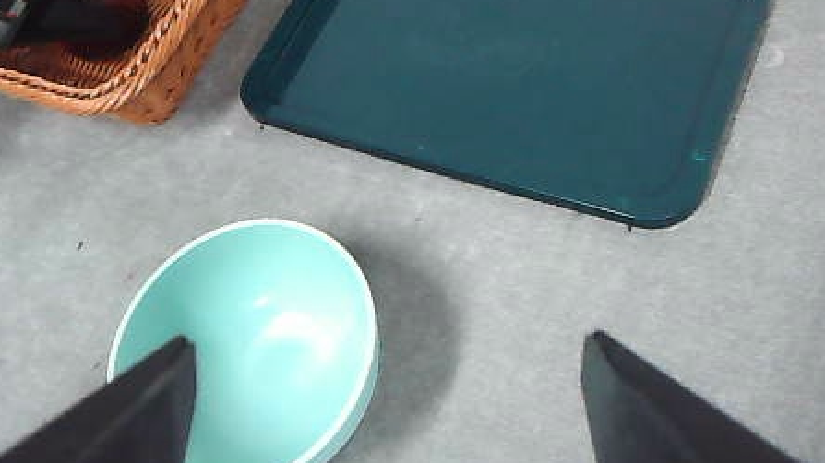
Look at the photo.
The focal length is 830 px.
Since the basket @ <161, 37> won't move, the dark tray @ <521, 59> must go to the left in the image to meet it.
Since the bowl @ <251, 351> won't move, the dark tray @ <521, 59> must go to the left in the image to meet it.
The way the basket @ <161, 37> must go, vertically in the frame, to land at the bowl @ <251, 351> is down.
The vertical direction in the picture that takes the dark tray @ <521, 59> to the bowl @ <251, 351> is down.
